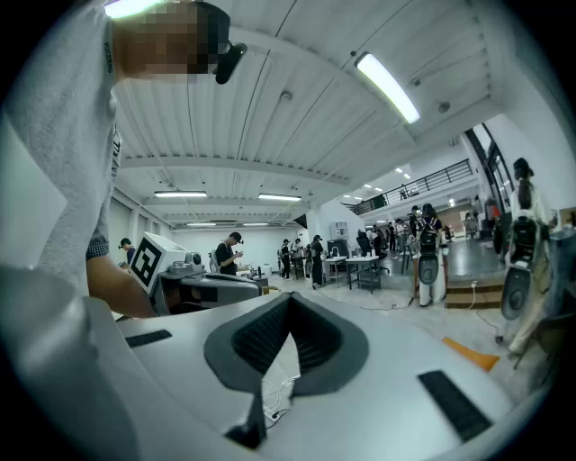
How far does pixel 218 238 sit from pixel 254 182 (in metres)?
2.98

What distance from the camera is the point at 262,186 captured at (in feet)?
11.08

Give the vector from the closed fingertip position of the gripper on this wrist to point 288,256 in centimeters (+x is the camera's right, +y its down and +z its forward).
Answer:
(2.0, 101.3, 503.7)

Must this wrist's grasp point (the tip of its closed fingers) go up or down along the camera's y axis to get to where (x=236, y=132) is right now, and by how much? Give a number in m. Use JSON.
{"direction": "up", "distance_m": 1.378}

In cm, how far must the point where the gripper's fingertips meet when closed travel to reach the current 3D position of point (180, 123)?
221.3

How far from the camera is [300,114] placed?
1.43 m

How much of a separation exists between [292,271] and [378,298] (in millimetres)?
3696

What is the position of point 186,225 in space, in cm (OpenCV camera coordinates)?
(-390.2, -11.1, 452.3)

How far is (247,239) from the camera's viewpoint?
5.11 m

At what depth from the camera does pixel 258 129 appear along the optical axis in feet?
5.23

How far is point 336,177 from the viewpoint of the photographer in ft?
10.23

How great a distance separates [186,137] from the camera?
1.43 metres

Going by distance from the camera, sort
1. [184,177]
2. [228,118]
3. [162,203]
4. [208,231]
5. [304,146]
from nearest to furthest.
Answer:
[228,118] < [304,146] < [184,177] < [162,203] < [208,231]

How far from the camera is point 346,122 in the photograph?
153.6cm

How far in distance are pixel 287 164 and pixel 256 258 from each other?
3.77 m

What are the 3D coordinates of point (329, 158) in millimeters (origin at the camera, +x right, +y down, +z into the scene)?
(814, -1358, 2421)

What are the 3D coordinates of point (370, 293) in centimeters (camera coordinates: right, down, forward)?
(176.9, 139.3, 250.1)

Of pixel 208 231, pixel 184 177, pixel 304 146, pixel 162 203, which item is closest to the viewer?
pixel 304 146

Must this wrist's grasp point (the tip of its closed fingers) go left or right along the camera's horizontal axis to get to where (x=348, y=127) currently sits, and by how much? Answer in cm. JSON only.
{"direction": "right", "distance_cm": 90.1}

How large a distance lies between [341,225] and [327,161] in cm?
307.0

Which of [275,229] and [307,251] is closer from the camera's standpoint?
[307,251]

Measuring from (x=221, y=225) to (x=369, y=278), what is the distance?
16.854 feet

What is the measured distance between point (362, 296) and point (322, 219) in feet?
9.69

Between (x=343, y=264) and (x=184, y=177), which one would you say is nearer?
(x=184, y=177)

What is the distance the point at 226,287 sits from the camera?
4.97 inches

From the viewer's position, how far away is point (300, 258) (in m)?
4.79
